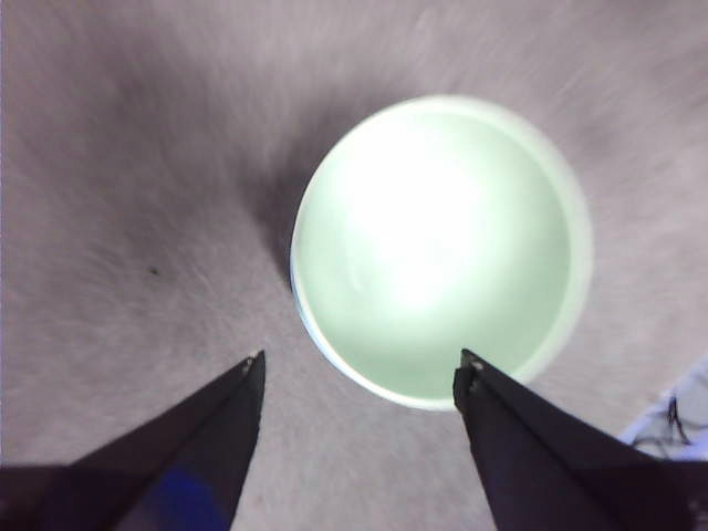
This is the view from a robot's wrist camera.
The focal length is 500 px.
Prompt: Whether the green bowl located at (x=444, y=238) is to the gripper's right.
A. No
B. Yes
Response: B

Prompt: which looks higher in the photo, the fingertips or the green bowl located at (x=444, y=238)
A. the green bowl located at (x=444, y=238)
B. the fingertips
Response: A

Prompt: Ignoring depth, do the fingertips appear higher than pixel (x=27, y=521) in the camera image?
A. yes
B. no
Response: A

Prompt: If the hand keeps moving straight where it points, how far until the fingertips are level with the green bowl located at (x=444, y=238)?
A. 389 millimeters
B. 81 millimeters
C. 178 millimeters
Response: C

